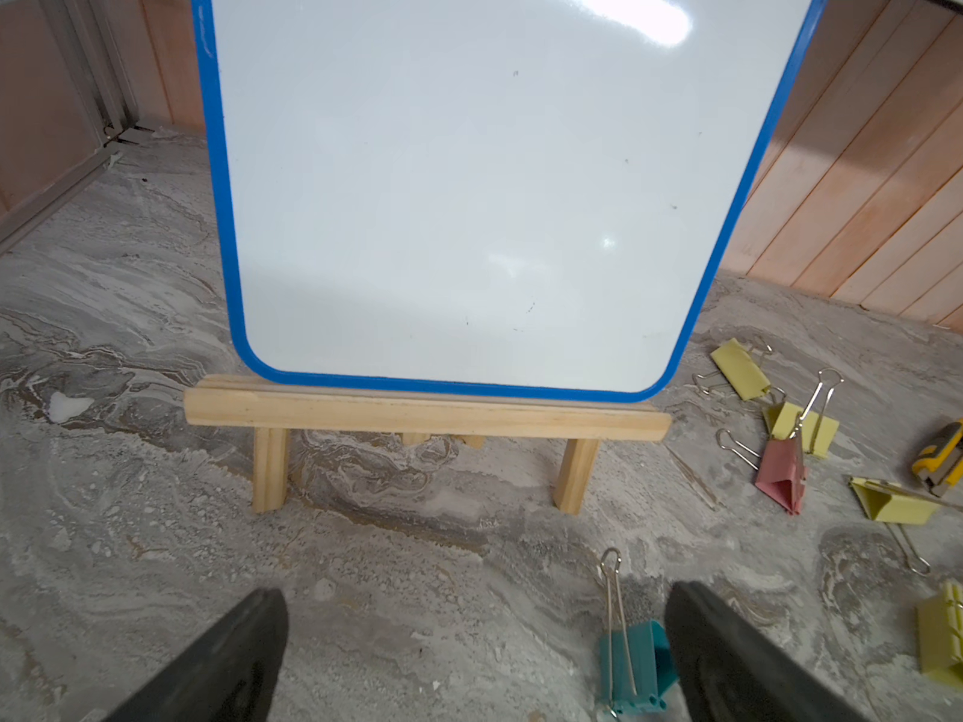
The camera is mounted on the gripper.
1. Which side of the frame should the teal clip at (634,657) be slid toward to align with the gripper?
Left
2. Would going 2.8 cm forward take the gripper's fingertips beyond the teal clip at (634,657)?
No
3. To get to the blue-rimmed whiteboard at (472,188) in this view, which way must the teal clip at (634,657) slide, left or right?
Left
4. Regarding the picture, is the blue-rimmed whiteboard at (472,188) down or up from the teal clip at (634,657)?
Up
